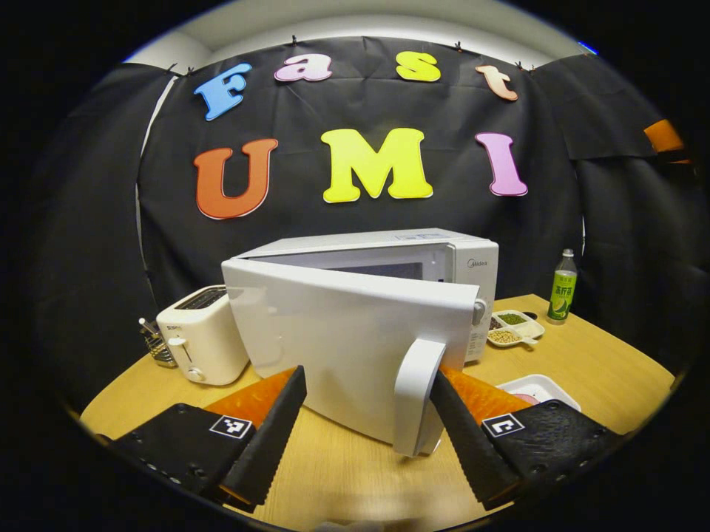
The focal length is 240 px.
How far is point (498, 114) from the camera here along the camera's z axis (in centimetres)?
63.6

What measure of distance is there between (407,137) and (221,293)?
0.78 m

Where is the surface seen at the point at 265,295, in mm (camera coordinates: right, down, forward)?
(-96, 35, 237)

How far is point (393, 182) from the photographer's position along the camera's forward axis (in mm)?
722

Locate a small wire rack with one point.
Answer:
(155, 346)

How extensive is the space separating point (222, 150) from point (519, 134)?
3.759ft

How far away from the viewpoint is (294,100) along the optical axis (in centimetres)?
64.5

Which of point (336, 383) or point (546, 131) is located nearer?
point (336, 383)

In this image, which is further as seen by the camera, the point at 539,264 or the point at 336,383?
the point at 539,264

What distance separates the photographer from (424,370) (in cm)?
12.2

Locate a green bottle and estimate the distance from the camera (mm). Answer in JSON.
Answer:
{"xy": [563, 287], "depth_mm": 403}

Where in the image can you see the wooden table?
(596, 362)

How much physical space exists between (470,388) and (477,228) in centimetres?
75.0

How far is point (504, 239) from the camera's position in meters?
0.72

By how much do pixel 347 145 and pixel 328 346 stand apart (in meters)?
0.74

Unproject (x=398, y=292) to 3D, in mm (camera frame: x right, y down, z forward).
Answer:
(27, 20, 148)

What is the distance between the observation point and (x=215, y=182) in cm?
66.2

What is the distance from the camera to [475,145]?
684 millimetres

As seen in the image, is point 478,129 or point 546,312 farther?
point 478,129

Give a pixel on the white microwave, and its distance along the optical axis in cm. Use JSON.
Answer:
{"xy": [470, 262], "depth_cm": 31.9}

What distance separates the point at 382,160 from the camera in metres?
0.71

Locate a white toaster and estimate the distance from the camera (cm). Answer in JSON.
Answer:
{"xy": [203, 336], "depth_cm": 32.2}
